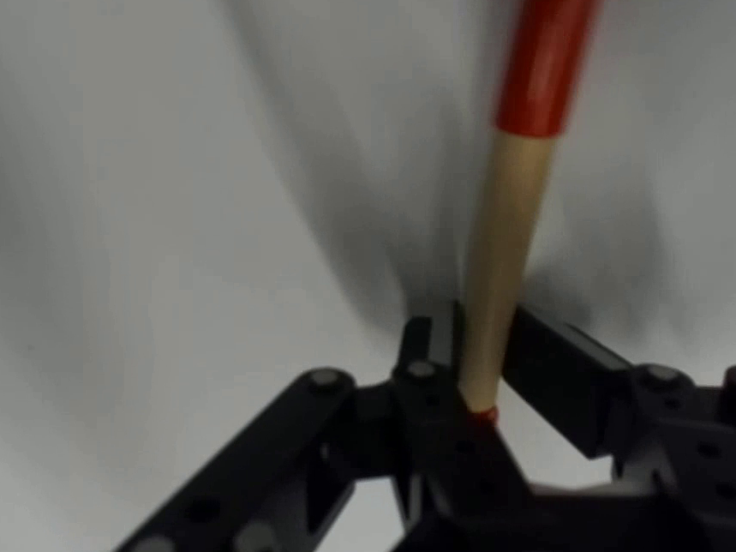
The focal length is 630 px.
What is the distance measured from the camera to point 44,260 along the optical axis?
0.186 m

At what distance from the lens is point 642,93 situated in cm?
13.5

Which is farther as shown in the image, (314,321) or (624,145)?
(314,321)

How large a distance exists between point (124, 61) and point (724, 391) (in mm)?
151

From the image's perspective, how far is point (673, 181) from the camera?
5.62 inches

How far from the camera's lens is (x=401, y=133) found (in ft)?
0.490

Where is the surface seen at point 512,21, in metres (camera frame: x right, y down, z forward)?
(0.031, -0.054, 0.133)

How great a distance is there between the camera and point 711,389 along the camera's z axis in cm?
12.2

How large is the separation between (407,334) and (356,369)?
33 millimetres

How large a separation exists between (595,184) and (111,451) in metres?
0.181

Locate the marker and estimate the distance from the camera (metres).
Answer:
[509,219], 0.140 metres

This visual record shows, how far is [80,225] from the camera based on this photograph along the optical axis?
178 mm

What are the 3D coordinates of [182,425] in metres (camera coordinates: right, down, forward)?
(-0.062, 0.050, 0.209)

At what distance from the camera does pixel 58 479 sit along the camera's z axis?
233 millimetres

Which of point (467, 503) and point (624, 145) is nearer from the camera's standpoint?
point (467, 503)

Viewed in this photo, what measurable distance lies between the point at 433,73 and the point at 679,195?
0.208ft

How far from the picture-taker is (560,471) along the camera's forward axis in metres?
0.131

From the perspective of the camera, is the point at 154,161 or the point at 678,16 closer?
the point at 678,16
